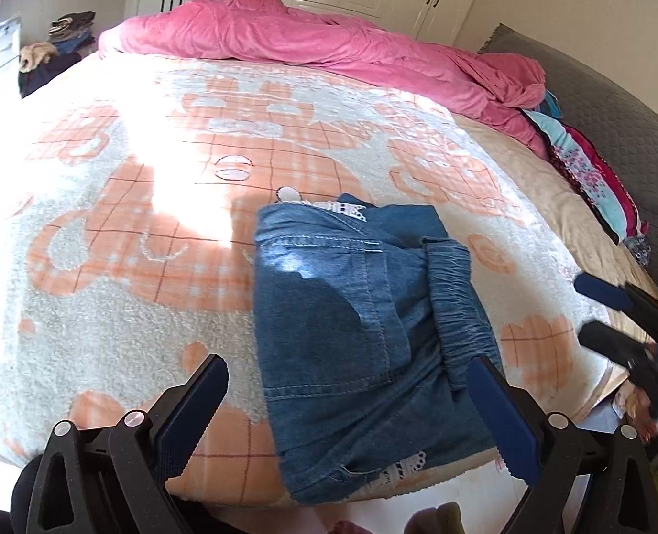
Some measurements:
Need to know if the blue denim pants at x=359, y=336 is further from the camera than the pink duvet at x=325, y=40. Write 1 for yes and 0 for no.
0
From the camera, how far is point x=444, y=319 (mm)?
~163 millimeters
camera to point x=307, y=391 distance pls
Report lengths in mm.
~136 millimeters
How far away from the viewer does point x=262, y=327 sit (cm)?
~16.2 centimeters
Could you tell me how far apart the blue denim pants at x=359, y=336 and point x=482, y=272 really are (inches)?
~7.7 inches
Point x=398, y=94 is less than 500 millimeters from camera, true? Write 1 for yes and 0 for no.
0
